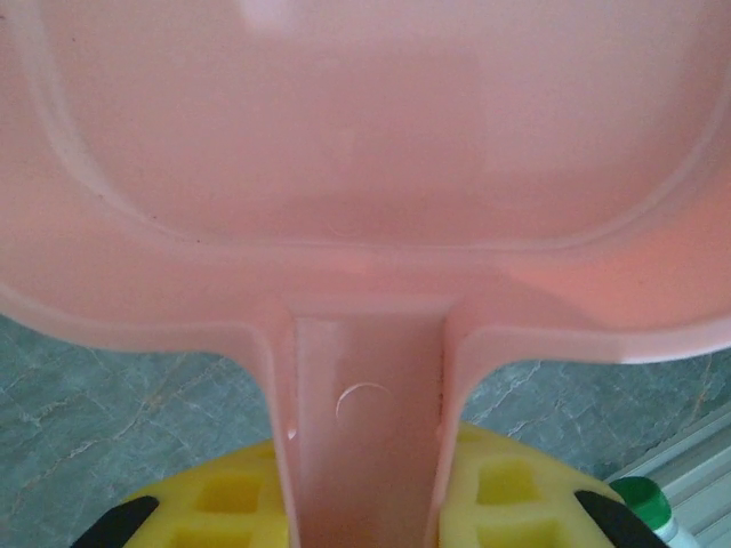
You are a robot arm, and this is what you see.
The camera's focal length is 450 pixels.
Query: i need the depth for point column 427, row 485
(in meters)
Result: Approximately 0.067m
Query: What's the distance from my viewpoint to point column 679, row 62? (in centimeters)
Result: Approximately 7.2cm
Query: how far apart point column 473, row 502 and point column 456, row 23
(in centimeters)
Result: Approximately 7.4cm
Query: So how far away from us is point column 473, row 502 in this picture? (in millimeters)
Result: Approximately 63mm
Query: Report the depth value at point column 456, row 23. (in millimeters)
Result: Approximately 74mm
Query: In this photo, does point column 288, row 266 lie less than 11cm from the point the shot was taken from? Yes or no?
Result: Yes
